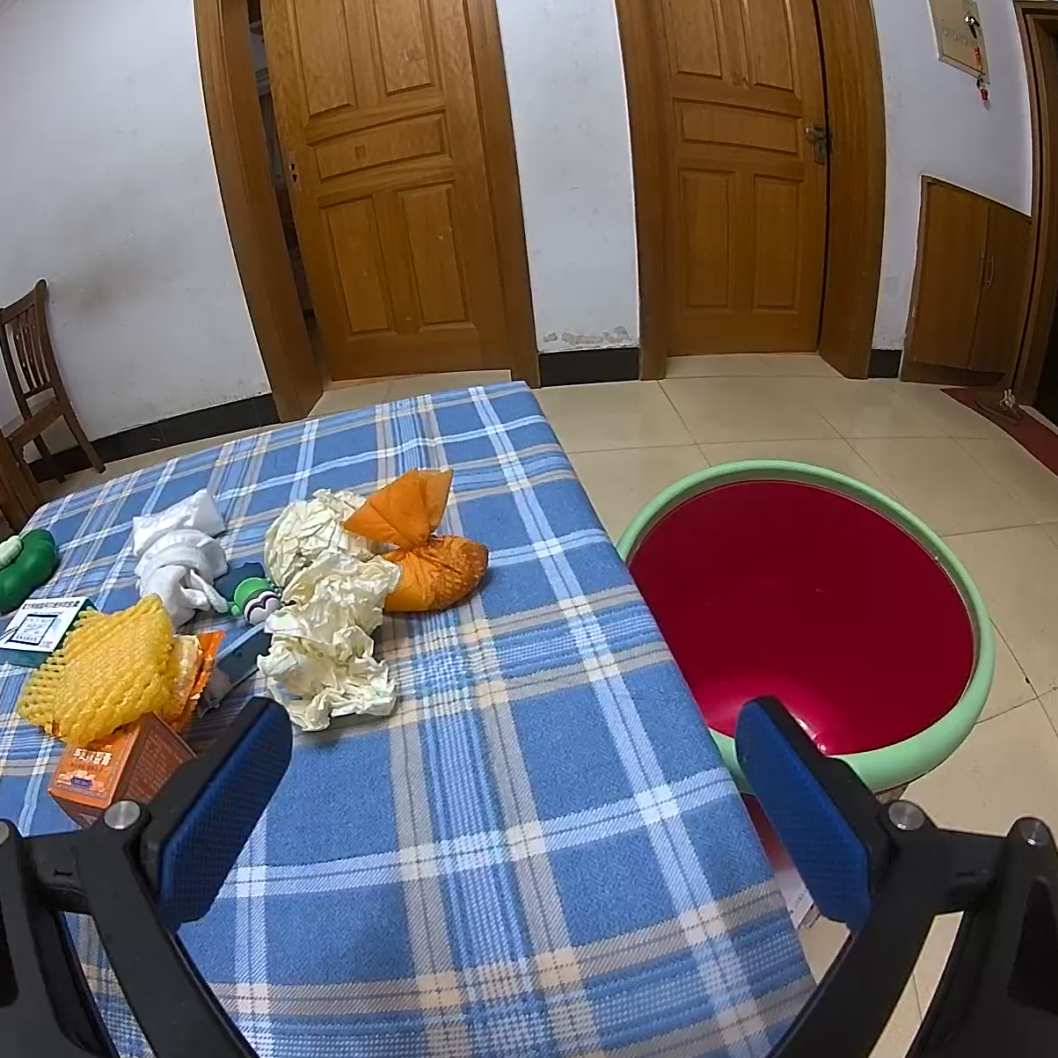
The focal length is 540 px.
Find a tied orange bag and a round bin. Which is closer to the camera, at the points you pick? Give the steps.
Tied orange bag: at (443, 568), depth ~ 25.6 cm
Round bin: at (790, 580), depth ~ 39.5 cm
Depths: 25.6 < 39.5
Closer: tied orange bag
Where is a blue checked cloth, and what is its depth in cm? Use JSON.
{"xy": [516, 874], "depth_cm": 15.7}
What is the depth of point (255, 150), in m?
1.338
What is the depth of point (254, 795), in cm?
8.8
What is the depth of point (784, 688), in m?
0.449
